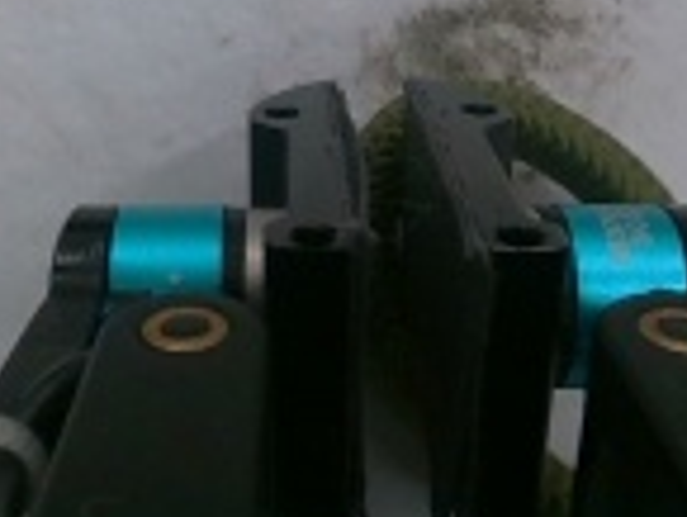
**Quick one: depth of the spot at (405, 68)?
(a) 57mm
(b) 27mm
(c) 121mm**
(c) 121mm

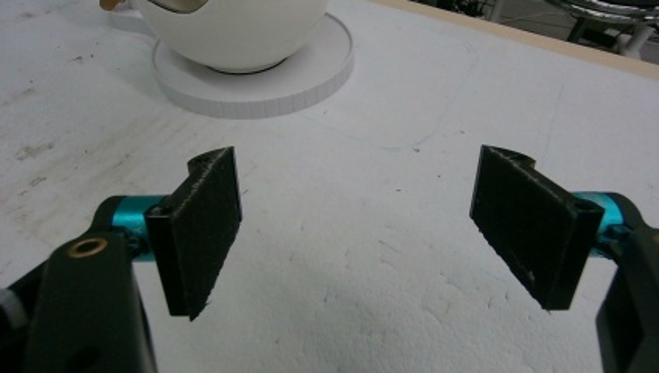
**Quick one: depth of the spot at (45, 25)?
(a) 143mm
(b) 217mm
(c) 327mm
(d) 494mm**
(c) 327mm

